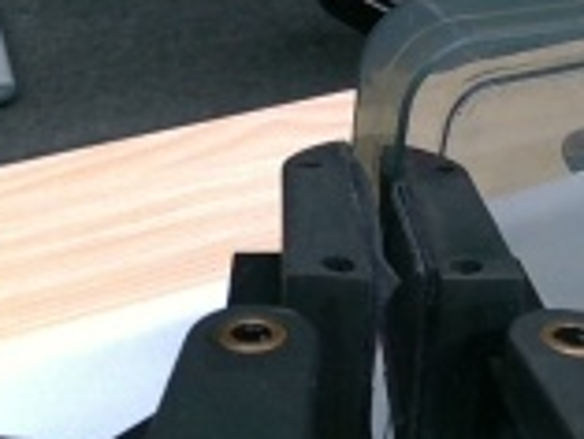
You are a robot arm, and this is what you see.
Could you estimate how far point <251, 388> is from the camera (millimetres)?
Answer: 69 millimetres
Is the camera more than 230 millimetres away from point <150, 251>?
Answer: Yes
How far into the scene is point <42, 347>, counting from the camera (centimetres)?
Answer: 24.6 centimetres
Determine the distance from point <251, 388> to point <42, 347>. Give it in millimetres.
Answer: 193 millimetres
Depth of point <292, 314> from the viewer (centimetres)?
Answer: 7.9 centimetres
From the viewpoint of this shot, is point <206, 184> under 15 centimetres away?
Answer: No
